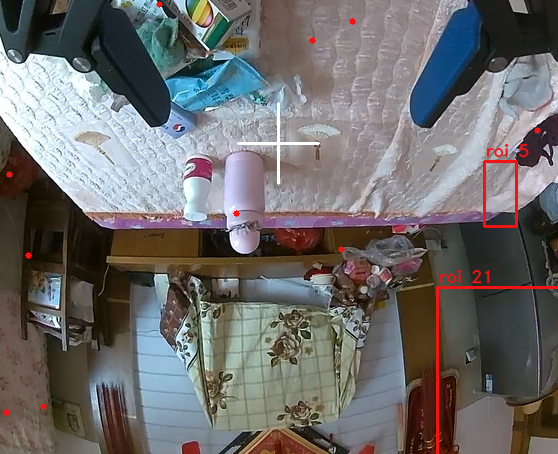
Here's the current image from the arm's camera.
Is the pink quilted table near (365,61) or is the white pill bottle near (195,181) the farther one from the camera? white pill bottle
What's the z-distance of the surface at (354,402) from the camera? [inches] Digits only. 60.0
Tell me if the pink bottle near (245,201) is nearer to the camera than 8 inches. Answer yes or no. no
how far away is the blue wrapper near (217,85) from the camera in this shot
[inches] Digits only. 11.1
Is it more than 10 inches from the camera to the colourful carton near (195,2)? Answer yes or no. no
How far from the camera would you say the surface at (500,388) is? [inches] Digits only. 45.6
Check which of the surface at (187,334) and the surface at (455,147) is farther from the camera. surface at (187,334)
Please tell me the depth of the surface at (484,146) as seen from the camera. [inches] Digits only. 16.6
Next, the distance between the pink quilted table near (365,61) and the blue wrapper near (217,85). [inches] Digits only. 7.3
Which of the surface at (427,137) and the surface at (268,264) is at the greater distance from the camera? surface at (268,264)
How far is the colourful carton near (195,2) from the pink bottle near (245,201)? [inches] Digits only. 12.2
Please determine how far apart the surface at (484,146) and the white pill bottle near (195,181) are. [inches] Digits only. 21.3
